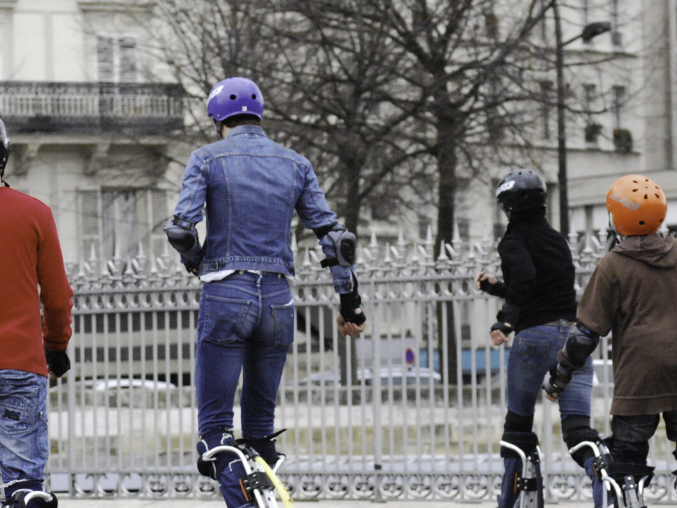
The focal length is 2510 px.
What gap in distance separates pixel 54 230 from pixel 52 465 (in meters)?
10.3

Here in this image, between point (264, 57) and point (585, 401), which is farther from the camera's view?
point (264, 57)

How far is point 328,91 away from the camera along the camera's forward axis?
42.1 m

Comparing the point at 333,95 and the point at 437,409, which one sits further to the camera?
the point at 333,95

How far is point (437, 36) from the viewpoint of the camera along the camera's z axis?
142 ft

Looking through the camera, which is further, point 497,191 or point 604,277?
point 497,191

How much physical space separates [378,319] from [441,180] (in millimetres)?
24767

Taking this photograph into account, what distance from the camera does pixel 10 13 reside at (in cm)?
5835

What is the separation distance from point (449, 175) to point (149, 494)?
24386 mm

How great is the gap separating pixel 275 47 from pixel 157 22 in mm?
16348

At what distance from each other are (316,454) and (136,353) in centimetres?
164

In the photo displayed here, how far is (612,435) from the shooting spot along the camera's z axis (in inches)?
364

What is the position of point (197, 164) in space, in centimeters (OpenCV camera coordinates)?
(-54, -35, 968)

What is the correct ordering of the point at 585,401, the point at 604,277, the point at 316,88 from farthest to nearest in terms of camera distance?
1. the point at 316,88
2. the point at 585,401
3. the point at 604,277

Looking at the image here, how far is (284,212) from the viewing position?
9.78m

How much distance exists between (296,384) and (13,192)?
9693 millimetres

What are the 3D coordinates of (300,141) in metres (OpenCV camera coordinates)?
(-0.62, -1.85, 41.34)

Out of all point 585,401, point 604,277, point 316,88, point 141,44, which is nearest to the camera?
point 604,277

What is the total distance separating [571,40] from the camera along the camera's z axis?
1800 inches

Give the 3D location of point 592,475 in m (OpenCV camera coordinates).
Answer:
(1.01, 0.88, 9.99)

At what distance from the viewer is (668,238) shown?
364 inches

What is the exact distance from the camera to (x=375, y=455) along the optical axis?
57.8 feet

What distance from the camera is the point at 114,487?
18.4 meters
